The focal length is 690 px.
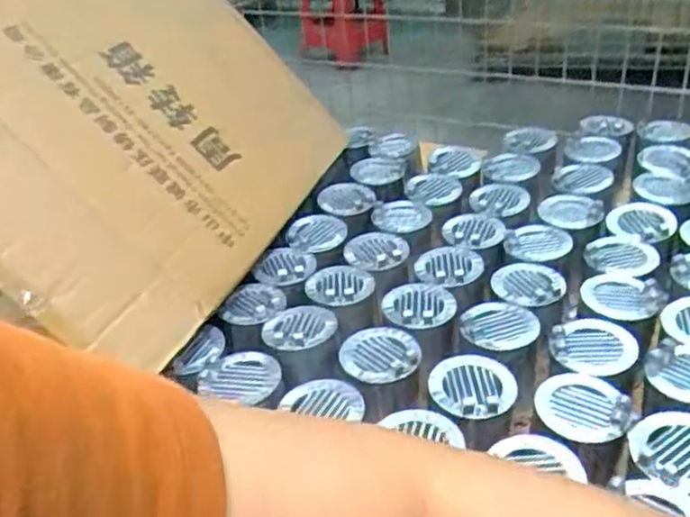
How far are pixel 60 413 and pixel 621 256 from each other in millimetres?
792

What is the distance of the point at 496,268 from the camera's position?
86.2 centimetres

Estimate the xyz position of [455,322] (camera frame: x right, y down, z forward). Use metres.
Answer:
(0.123, 0.072, 0.769)

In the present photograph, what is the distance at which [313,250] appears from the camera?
0.95 m

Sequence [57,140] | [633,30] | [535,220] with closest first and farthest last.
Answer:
[57,140] → [535,220] → [633,30]

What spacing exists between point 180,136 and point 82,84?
136 mm

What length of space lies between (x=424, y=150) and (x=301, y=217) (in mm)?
253

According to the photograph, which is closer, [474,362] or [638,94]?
[474,362]

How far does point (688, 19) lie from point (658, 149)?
20.1 cm

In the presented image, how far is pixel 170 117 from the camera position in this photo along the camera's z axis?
0.94 meters

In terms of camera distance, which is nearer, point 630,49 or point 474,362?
point 474,362

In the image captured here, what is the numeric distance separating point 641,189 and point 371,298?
1.414 ft

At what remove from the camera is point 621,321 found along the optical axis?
75.7cm

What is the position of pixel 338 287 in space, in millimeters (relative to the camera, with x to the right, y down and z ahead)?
(-8, 36, 845)

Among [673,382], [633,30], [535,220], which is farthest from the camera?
[633,30]

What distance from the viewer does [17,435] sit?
15.5cm

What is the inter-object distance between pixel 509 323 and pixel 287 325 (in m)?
0.25

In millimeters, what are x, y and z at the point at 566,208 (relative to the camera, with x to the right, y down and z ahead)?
(301, -68, 941)

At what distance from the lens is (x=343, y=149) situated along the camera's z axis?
3.758ft

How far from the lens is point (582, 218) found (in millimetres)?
912

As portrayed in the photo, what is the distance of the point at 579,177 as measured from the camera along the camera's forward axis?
0.99 meters

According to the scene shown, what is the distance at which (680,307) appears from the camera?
0.76 m

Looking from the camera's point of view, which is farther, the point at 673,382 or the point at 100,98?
the point at 100,98
